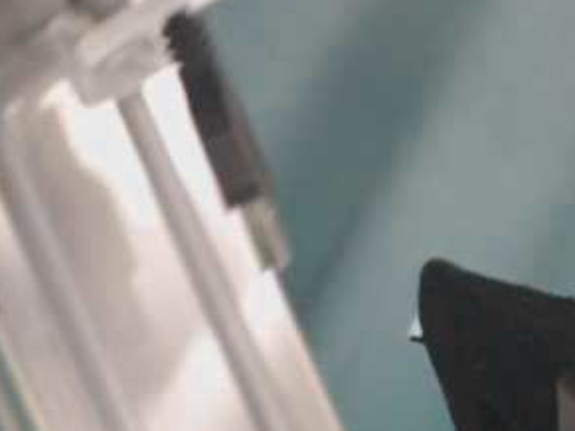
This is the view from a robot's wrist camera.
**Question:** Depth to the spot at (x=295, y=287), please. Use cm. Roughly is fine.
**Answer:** Roughly 30 centimeters.

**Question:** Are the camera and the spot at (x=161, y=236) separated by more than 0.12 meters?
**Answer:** yes

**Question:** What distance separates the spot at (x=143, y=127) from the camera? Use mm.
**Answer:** 250 millimeters from the camera.

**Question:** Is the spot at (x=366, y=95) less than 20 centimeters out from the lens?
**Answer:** no

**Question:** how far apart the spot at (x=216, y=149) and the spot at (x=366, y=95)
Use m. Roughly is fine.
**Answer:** Just about 0.10 meters.

